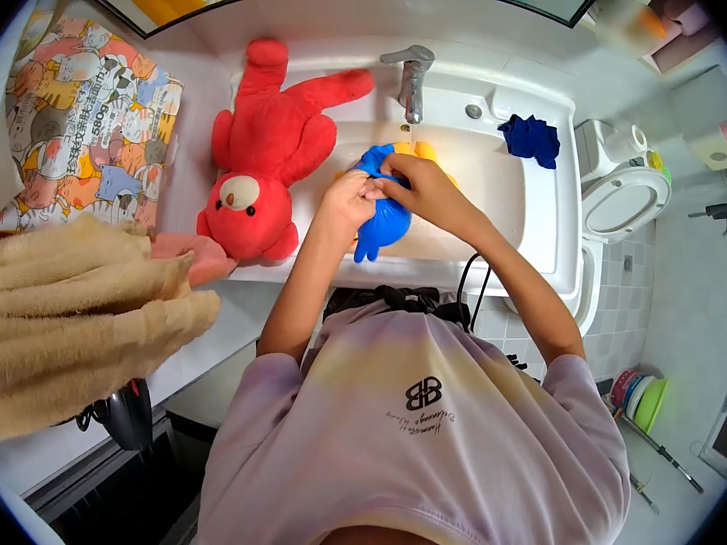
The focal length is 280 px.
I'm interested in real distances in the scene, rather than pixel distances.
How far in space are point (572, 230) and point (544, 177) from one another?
0.13 m

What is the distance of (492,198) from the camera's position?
0.57m

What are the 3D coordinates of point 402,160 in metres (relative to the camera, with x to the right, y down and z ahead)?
(0.042, -0.119, 0.280)

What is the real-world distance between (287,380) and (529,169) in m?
0.60

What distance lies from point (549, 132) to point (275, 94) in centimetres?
59.5

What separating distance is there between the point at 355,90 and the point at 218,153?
0.30 metres

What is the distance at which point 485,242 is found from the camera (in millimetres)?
265

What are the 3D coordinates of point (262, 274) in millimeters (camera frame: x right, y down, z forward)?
(-202, 5, 531)

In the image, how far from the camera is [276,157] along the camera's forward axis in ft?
1.49

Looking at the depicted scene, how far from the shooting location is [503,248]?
266 mm

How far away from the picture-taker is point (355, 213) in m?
0.30

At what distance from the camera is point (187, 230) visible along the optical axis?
44.9 centimetres

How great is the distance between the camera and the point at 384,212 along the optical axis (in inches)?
13.18

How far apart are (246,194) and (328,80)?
0.886 ft

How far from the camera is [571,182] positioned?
0.47 metres

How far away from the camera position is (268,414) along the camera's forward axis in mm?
211

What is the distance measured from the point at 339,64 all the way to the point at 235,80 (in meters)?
0.24

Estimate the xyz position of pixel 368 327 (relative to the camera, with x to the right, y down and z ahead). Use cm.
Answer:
(0.6, 6.6, 32.8)
